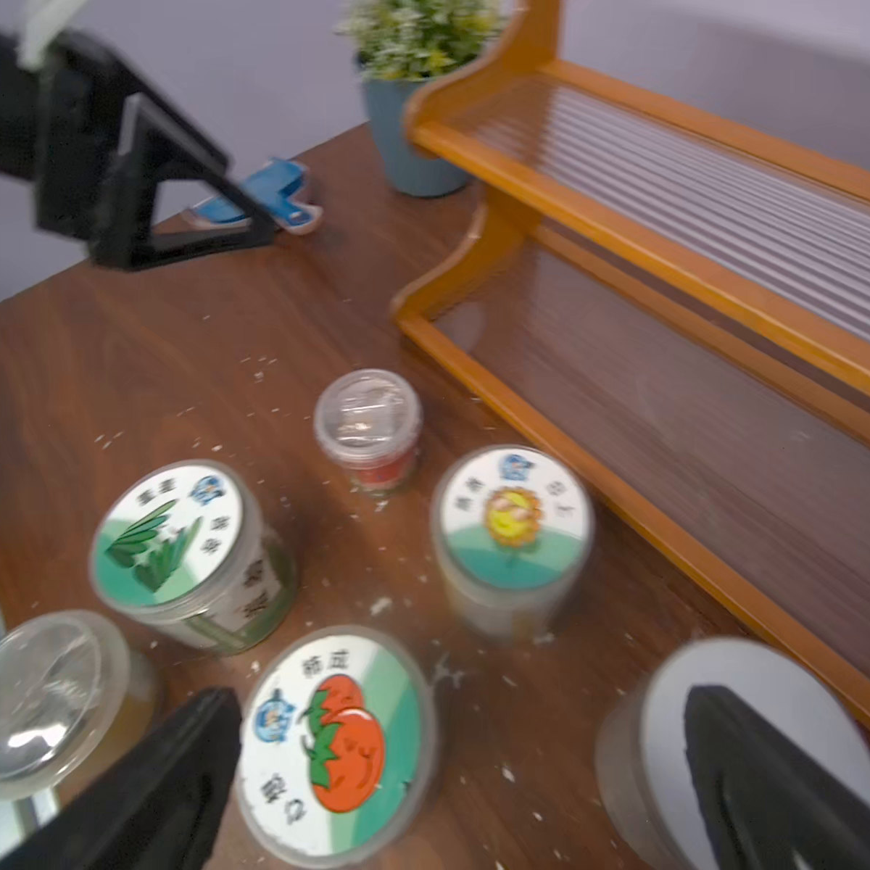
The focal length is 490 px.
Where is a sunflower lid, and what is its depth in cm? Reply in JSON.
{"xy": [513, 512], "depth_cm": 26.3}
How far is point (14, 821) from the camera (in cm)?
27.5
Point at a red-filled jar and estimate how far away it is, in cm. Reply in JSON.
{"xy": [368, 415], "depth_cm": 33.9}
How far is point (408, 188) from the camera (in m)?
0.567
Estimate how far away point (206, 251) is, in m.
0.266
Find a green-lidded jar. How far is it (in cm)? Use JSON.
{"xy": [189, 560], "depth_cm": 26.0}
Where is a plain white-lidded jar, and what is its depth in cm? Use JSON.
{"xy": [639, 750], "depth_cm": 19.4}
